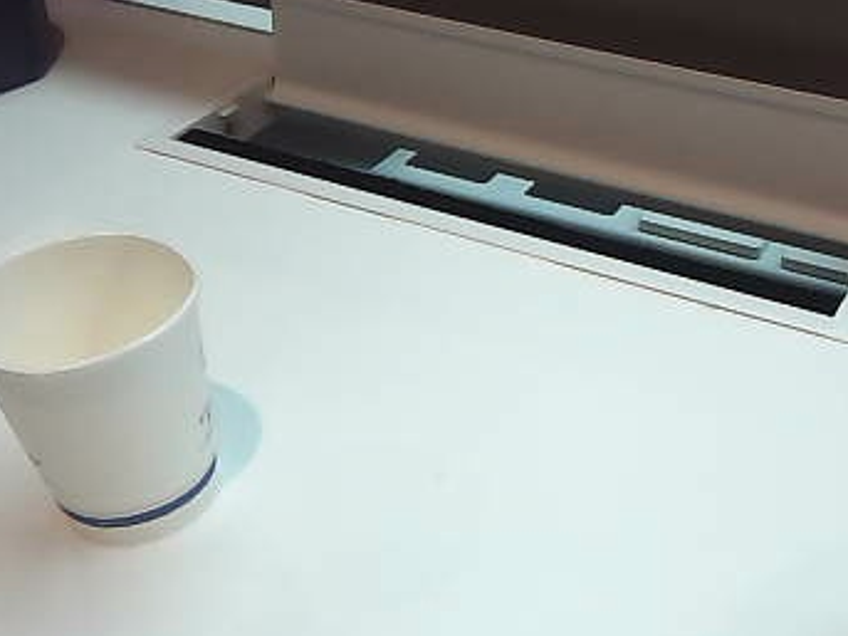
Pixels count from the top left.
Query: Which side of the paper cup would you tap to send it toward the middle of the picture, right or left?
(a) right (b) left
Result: (b) left
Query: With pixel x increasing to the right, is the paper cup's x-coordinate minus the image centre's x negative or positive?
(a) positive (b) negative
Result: (b) negative
